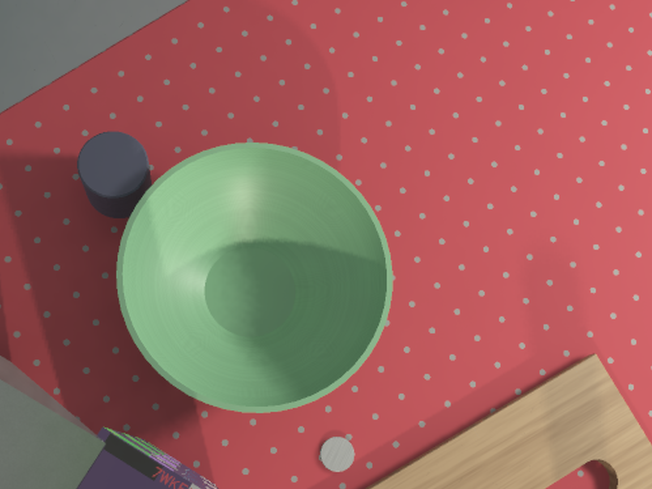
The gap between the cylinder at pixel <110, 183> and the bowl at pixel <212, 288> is 0.010 m.
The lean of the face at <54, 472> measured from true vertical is 67°.
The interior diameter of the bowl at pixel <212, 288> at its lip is 0.141 m.
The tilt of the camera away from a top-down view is 19°.
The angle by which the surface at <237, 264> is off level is 0°.
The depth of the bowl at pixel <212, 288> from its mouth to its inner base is 0.046 m.
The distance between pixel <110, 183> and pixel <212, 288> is 0.084 m.
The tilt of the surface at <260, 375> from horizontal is 43°.
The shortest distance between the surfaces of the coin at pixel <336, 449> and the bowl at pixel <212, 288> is 0.044 m.
